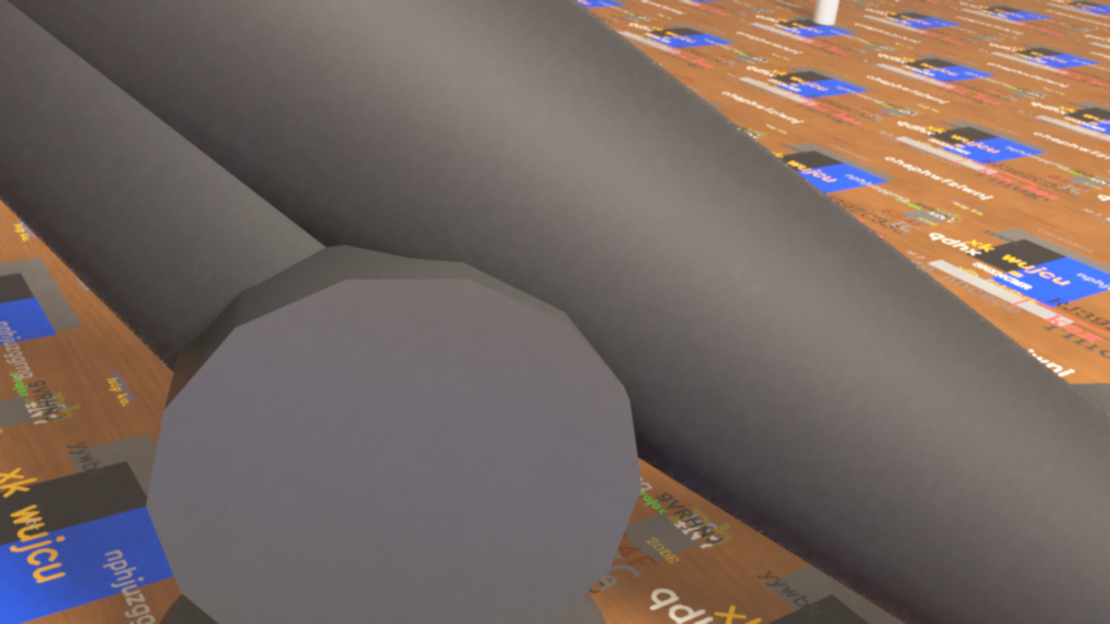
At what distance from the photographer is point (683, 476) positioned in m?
0.281

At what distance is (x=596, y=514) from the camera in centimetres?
26.3

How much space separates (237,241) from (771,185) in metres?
0.119

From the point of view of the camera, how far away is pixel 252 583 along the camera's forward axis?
0.256 meters

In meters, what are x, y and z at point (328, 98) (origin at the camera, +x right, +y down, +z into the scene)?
(-0.044, -0.041, 0.218)

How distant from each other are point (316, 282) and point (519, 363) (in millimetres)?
46

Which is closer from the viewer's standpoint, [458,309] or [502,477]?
[458,309]

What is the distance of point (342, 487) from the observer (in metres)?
0.248

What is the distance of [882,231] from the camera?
80.0 cm

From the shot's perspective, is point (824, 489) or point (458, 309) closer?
point (458, 309)

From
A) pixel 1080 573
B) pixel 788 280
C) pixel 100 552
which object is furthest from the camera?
pixel 100 552

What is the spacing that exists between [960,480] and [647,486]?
0.752 feet

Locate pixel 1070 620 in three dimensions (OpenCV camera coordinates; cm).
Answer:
(13.4, 8.1, 29.5)

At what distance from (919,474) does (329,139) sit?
0.518 ft

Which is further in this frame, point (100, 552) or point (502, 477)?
point (100, 552)

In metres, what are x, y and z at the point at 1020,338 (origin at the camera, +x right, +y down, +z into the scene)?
(0.271, 0.015, 0.660)

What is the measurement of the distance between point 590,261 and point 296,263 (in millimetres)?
63

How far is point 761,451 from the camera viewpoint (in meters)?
0.265

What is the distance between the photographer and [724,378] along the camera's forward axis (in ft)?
0.831

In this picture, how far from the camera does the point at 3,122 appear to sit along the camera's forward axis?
0.727 feet

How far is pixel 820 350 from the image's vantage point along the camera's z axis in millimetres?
257

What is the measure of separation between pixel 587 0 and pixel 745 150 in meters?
1.270

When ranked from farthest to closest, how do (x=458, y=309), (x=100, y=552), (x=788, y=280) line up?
(x=100, y=552) > (x=788, y=280) > (x=458, y=309)
